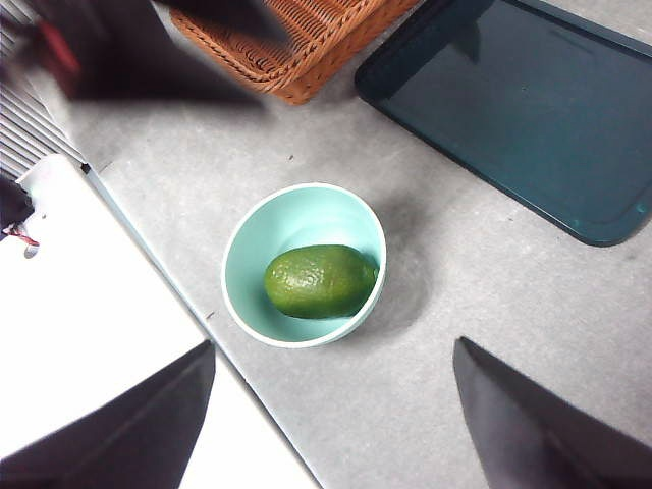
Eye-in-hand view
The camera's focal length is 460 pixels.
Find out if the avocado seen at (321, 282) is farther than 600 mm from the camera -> no
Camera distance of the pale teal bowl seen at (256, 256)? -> roughly 35.2 cm
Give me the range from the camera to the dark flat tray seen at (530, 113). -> roughly 36.8 cm
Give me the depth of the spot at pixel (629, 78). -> roughly 35.5 cm
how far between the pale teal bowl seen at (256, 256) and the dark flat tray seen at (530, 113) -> roughly 24.4 cm
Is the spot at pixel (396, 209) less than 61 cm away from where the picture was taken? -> yes
